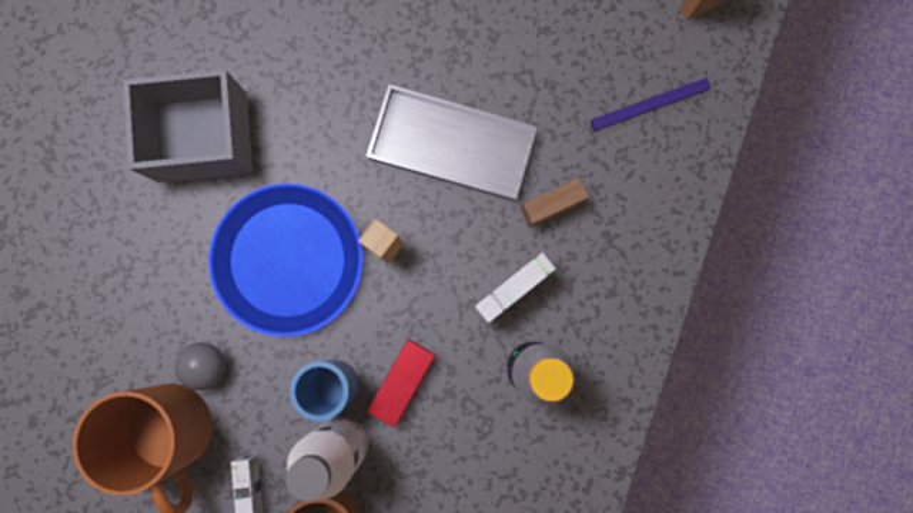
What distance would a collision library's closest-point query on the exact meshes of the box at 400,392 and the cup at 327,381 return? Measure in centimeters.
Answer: 1.7
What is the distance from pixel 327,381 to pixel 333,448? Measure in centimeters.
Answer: 12.0
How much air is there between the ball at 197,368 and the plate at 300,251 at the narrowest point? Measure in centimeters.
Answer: 3.0
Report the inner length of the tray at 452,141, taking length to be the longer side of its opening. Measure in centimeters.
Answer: 13.8
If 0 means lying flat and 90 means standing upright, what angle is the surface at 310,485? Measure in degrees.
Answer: 0
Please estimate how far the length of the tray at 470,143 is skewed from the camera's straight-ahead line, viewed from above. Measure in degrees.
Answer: 72
